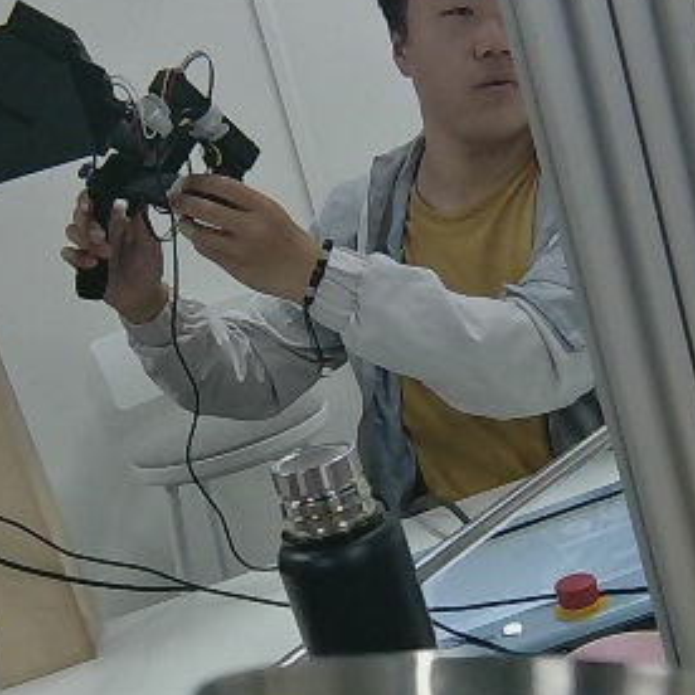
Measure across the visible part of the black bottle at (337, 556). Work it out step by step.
Real size ≈ 6.7 cm
Opposite edges: (280, 574), (403, 537)
Apparent size = sqrt((403 - 280)^2 + (574 - 537)^2) = 128 px
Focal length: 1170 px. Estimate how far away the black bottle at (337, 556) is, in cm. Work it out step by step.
Depth = focal length * real size / apparent size = 1170 * 6.7 / 128 = 61.2 cm
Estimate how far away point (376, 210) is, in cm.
135.2
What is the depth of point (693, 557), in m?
0.460
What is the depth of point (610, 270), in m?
0.427
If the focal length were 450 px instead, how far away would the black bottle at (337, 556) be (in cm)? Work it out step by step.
Depth = focal length * real size / apparent size = 450 * 6.7 / 128 = 23.6 cm
